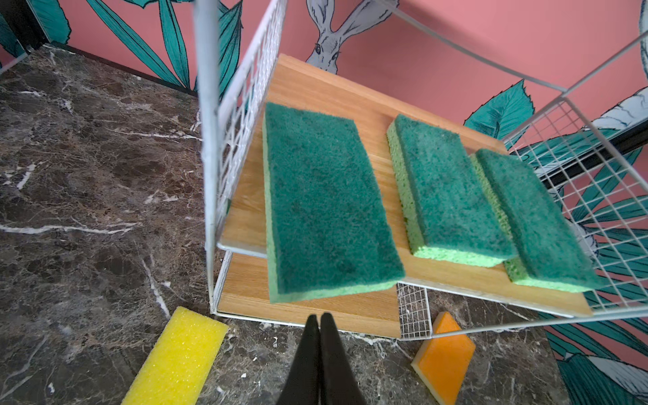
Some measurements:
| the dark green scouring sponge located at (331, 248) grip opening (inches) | 3 |
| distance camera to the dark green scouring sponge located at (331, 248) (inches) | 4 |
